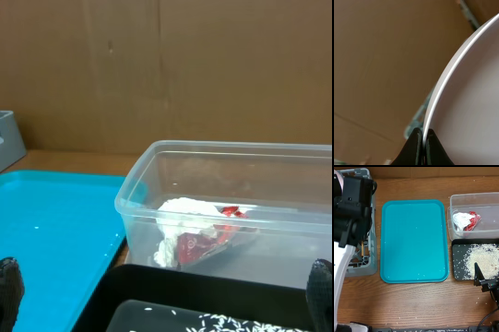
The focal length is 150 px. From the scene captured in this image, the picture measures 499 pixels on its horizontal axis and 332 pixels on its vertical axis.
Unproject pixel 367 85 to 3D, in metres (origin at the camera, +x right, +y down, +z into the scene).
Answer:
(-0.175, 0.009, 0.544)

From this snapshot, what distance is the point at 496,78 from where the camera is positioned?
0.12 meters

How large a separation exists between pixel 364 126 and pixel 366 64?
9.39 inches

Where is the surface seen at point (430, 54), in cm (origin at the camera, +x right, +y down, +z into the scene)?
(5.8, -11.8, 63.5)

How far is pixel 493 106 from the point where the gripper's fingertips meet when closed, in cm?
7.0

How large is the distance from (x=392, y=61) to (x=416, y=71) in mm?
113

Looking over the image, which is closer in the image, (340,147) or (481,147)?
(481,147)

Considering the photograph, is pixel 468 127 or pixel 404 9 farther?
pixel 404 9

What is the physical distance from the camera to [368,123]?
585 mm

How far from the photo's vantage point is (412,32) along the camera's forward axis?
571 millimetres

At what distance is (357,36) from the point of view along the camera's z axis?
0.49m

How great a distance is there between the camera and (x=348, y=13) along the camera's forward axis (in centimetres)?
46.1

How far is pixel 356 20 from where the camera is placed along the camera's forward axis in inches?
18.72

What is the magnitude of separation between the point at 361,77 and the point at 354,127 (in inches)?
7.51

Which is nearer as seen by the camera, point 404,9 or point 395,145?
point 404,9

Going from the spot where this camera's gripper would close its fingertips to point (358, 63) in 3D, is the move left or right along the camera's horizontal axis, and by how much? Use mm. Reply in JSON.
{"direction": "left", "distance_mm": 199}

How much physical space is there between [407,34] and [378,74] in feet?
0.61

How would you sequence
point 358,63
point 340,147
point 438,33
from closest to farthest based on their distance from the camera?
point 358,63 → point 340,147 → point 438,33

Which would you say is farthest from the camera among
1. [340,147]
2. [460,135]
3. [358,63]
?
[340,147]

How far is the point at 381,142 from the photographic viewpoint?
63.3 cm

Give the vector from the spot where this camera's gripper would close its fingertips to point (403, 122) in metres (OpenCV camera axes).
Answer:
(-0.059, 0.141, 0.566)

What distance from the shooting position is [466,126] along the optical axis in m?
0.12

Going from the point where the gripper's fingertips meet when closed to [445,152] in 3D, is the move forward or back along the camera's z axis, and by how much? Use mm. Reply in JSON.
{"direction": "back", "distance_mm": 32}

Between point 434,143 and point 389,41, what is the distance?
0.51 meters

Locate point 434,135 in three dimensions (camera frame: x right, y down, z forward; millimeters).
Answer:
(10, 29, 81)

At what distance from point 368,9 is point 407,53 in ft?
0.66

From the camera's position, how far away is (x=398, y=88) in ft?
1.99
